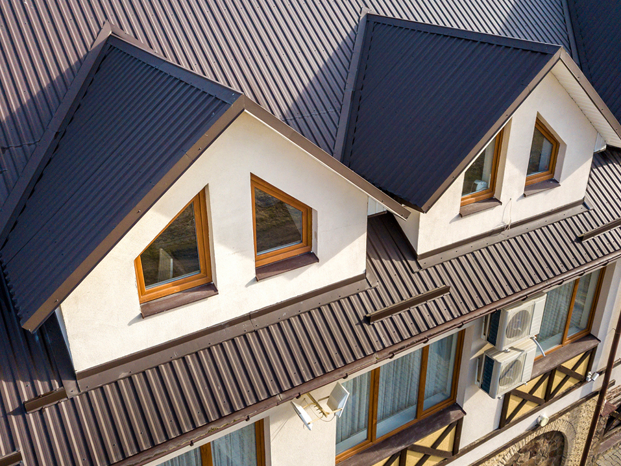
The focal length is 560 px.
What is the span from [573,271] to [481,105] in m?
3.39

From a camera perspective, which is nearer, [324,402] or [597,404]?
[324,402]

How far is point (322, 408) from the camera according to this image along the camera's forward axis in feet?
24.1

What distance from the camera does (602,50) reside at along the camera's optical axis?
37.0 feet

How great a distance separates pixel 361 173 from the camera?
7868mm

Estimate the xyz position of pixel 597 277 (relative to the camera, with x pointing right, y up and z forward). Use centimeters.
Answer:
(584, -90, 1129)

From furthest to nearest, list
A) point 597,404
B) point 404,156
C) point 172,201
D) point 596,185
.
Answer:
point 597,404 → point 596,185 → point 404,156 → point 172,201

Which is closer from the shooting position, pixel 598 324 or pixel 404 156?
pixel 404 156

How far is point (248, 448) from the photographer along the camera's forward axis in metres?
7.53

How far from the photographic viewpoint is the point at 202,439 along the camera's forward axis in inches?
251

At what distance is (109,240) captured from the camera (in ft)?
16.5

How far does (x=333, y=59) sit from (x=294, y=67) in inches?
30.6

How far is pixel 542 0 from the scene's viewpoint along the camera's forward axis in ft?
39.0

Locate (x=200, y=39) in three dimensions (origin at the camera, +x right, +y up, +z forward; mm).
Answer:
(-1600, 2800, 8067)

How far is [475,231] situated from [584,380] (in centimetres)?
580

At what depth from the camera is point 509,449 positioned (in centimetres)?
1107

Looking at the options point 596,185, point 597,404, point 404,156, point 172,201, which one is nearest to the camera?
point 172,201

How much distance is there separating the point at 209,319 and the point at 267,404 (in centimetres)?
115

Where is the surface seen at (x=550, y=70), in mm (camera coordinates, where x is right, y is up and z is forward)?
(3130, 2119, 7244)

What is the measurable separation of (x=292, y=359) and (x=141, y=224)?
244 centimetres

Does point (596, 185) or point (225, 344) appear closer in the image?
point (225, 344)

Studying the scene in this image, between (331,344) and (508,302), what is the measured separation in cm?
299

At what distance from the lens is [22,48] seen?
7.08m
